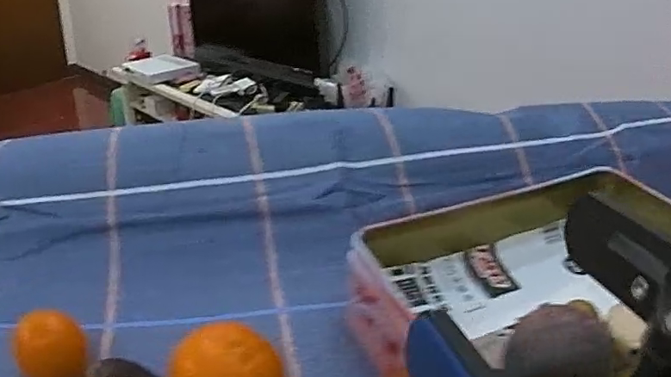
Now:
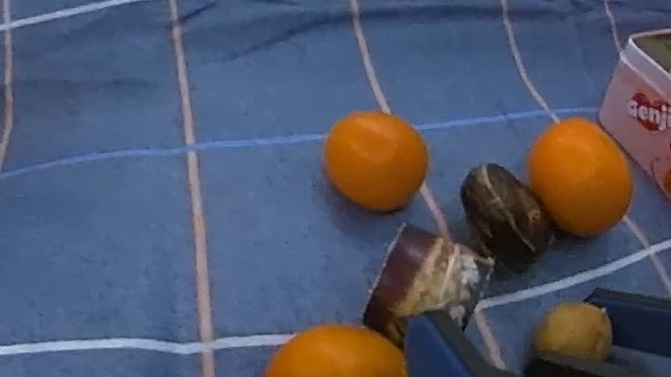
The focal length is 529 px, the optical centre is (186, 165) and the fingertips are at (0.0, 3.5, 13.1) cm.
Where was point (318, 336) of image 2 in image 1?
out of view
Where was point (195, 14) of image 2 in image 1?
out of view
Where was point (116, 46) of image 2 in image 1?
out of view
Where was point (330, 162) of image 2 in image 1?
[14, 343]
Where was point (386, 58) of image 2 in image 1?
[130, 262]
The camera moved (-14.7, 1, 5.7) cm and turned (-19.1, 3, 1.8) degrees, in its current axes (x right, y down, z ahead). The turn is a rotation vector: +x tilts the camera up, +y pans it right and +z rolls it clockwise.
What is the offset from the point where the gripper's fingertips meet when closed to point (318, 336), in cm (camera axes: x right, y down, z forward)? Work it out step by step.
Same point in image 1: out of view, so can't triangulate
Estimated depth: about 12.4 cm
Right of the camera: about 3.3 cm
Down from the camera: about 4.3 cm
From the fingertips = (right, down, depth) - fingertips = (3.3, 4.3, 12.4) - (0.0, 3.5, 13.1) = (3.3, 0.8, -0.7) cm
Would the fingertips close on that exact spot? maybe
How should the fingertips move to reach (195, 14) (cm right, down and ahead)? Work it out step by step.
Same point in image 1: out of view, so can't triangulate
Estimated depth: about 25.7 cm
Right of the camera: about 0.4 cm
Down from the camera: about -7.6 cm
From the fingertips = (right, down, depth) - fingertips = (0.4, -7.6, 25.7) - (0.0, 3.5, 13.1) = (0.4, -11.1, 12.6) cm
Would the fingertips close on that exact spot? no
